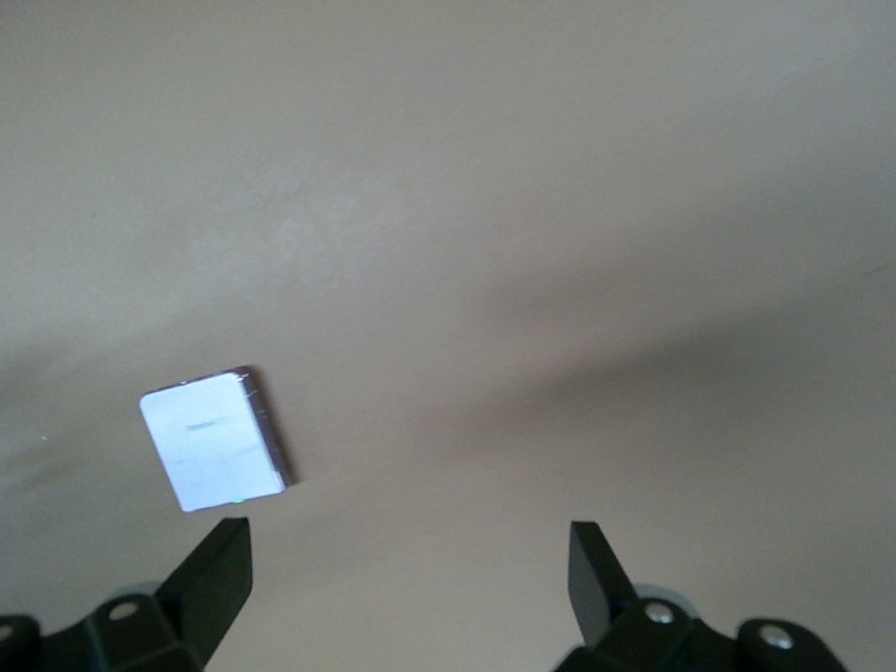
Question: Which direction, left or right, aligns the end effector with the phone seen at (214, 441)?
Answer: left

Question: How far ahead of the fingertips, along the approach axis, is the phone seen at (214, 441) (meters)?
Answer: 0.179 meters

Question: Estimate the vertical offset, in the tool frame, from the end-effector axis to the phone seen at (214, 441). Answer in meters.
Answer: 0.027 meters down

